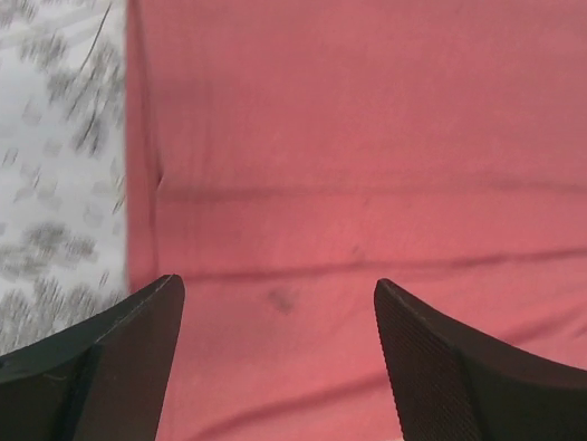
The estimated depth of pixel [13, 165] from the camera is 18.7 cm.
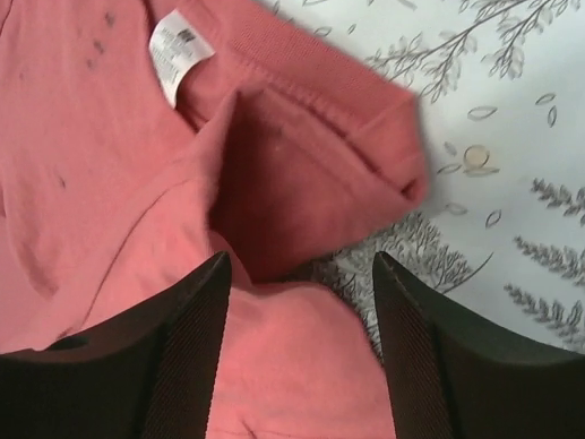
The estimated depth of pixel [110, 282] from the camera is 23.3 cm.
